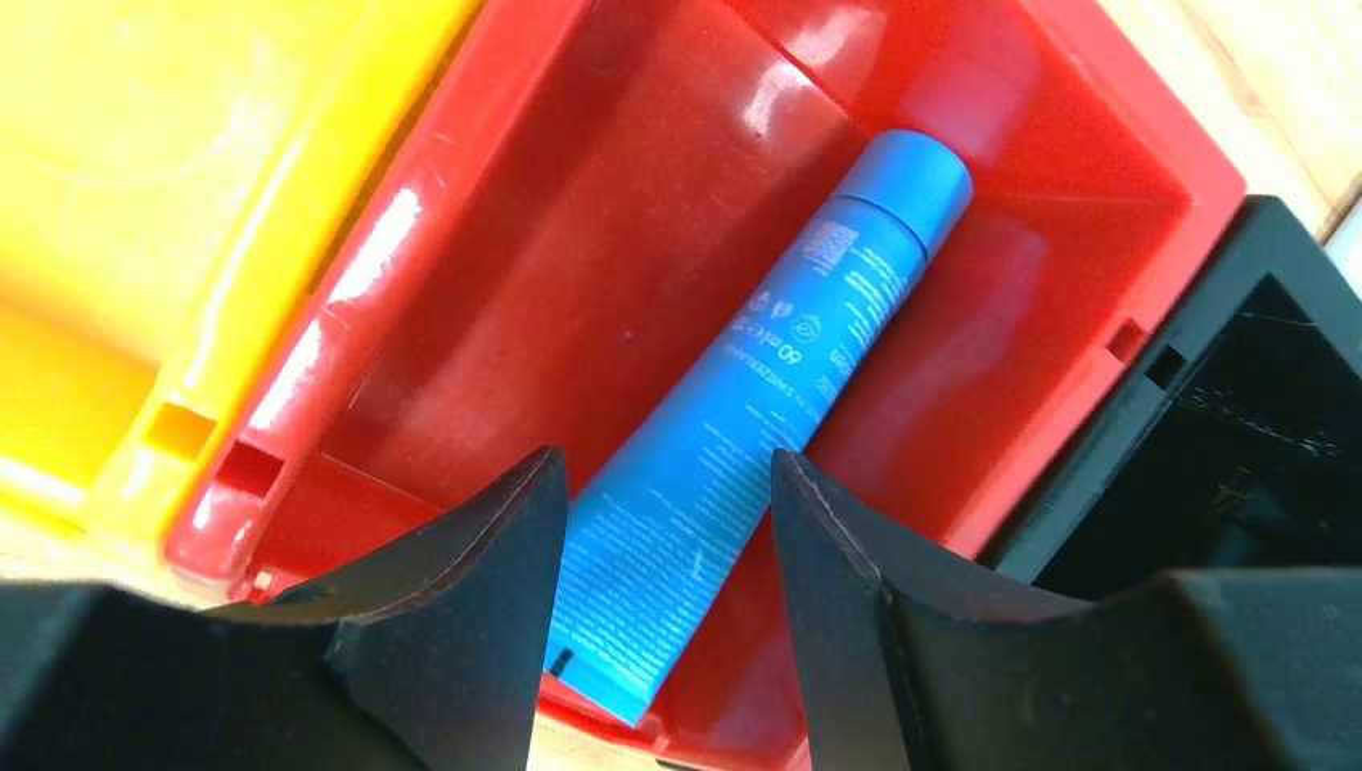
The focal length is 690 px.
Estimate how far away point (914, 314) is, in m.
0.16
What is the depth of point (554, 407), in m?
0.18
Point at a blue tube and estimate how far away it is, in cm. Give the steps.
Location: (673, 501)
Edge pixels: (562, 680), (910, 132)
Span in pixels = sqrt((910 - 562)^2 + (680 - 132)^2) = 649 px
Real span: about 13.7 cm
Distance from the camera = focal length * real span / span in pixels = 690 * 13.7 / 649 = 14.6 cm
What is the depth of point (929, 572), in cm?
8.0
